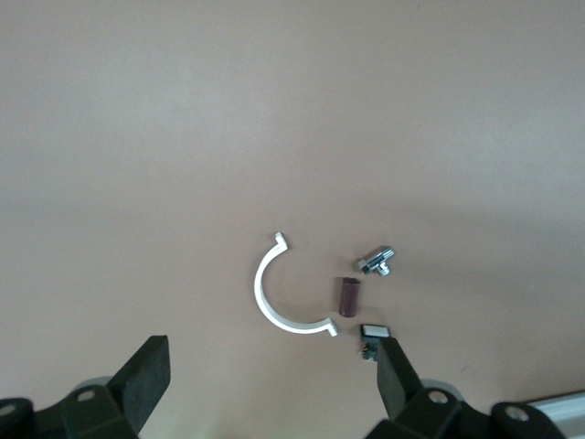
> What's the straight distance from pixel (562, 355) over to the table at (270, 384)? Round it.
Approx. 52 centimetres.
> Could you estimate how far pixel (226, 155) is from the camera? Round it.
Approx. 57 centimetres.
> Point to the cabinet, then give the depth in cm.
Not in the image.
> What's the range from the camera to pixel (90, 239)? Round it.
Approx. 61 centimetres.
